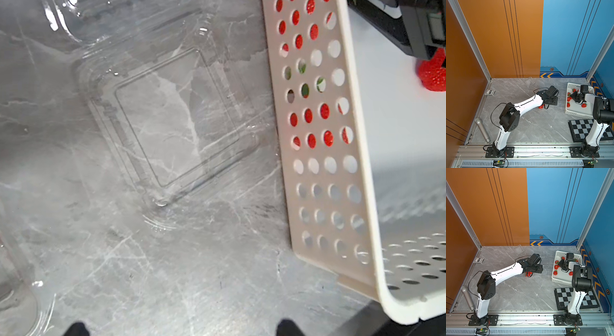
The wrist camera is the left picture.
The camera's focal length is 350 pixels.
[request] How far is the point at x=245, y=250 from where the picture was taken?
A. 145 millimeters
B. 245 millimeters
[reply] B
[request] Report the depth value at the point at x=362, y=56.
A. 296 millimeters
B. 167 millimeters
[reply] A
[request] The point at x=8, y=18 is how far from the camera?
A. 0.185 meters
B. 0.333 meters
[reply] A
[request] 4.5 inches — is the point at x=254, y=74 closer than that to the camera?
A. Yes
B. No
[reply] B
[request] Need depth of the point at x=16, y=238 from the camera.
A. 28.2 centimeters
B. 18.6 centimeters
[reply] B
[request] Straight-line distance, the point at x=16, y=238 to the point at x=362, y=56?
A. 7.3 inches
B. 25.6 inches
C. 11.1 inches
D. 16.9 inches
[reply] C
